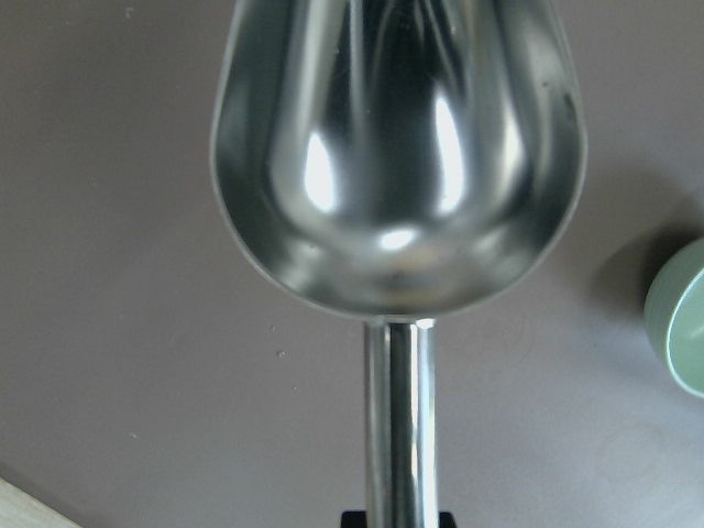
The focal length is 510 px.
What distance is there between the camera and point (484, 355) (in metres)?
0.401

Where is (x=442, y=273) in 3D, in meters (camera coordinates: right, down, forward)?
(0.021, 0.003, 0.121)

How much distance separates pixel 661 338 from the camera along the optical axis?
1.172 feet

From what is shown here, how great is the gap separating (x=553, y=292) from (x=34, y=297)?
1.197 feet

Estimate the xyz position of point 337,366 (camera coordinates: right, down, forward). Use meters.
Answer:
(-0.012, 0.079, 0.384)

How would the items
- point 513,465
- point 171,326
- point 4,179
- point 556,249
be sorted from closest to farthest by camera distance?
1. point 4,179
2. point 171,326
3. point 556,249
4. point 513,465

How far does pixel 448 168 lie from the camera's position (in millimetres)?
117

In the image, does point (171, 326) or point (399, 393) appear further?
point (171, 326)

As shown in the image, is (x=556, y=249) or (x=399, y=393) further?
(x=556, y=249)

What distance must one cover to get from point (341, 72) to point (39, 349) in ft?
1.064

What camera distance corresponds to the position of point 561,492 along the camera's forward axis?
0.471 m

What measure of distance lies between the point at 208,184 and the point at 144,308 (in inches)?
3.82

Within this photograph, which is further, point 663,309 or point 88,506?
point 88,506

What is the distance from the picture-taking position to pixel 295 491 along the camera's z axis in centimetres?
42.1

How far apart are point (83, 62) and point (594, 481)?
1.725 ft

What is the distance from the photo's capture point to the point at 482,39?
12.7 cm

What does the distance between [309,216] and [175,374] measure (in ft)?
0.942

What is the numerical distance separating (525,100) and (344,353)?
0.901 feet

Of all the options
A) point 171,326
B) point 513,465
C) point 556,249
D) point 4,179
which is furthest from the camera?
point 513,465

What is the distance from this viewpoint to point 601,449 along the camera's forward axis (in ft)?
1.504

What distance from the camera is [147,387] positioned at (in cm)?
36.5

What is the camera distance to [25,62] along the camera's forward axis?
0.920 ft

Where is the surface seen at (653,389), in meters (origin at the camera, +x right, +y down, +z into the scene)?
(0.262, 0.111, 0.442)
